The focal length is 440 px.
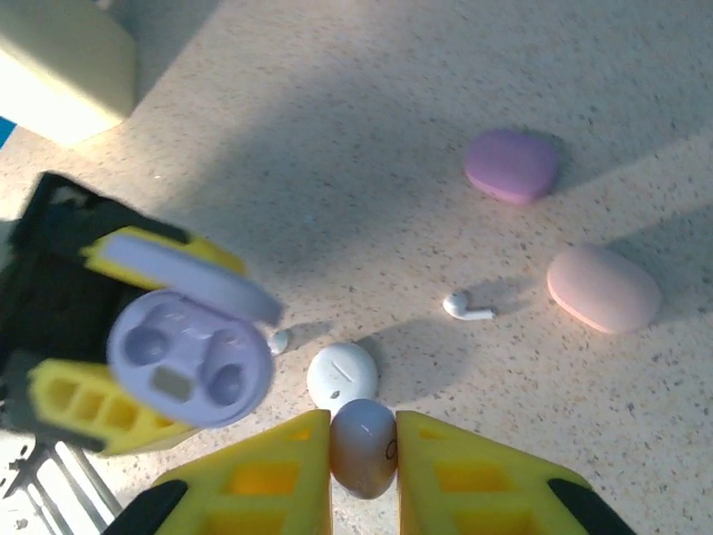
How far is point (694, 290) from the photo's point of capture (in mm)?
246

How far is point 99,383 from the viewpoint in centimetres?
15.4

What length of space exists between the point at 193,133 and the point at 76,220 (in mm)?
292

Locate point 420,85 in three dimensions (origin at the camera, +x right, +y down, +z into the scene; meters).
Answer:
(0.050, -0.149, 0.346)

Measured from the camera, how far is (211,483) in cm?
6.3

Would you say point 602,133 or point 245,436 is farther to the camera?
point 245,436

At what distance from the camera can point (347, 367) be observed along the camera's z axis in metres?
0.290

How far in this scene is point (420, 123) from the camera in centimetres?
33.7

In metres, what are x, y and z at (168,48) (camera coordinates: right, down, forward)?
(-0.209, -0.246, 0.476)

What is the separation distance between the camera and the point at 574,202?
282 mm

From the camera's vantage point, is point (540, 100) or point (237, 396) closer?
point (237, 396)

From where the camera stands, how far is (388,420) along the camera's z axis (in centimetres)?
9.0

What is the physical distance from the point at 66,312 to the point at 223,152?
26.3cm

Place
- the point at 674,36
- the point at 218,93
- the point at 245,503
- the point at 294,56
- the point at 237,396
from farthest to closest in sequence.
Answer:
the point at 218,93, the point at 294,56, the point at 674,36, the point at 237,396, the point at 245,503

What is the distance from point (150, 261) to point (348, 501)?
0.234 m

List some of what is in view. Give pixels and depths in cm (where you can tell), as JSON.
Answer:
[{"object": "closed purple case", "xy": [513, 166], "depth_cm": 27.6}, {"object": "bench", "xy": [368, 134], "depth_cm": 35.3}, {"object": "stem", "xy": [478, 314], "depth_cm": 28.1}, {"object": "pink case", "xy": [604, 290], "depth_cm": 24.0}, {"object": "white round case", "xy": [342, 378], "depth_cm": 28.9}, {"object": "small white earbud", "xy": [276, 340]}]

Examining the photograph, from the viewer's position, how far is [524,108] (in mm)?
309

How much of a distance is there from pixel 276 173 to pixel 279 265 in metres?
0.084
